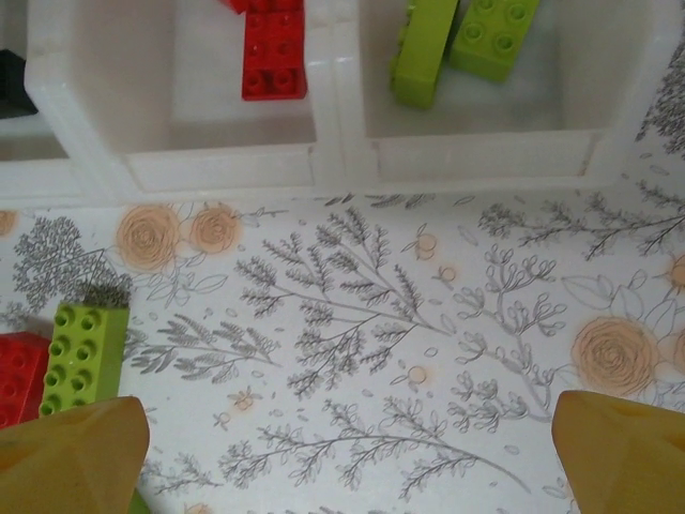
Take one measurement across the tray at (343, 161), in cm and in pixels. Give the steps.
Real size ≈ 25.0 cm
Edge pixels: (36, 101), (650, 101)
Size in the image = 650 - 36 = 614 px
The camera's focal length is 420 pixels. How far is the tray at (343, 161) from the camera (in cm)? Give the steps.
Distance from the camera = focal length · real size / size in the image = 420 · 25.0 / 614 = 17.1 cm
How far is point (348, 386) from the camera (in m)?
0.223
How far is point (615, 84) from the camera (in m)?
0.163
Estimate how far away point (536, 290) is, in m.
0.213
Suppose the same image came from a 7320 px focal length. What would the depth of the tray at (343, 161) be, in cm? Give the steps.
Distance from the camera = focal length · real size / size in the image = 7320 · 25.0 / 614 = 298.0 cm
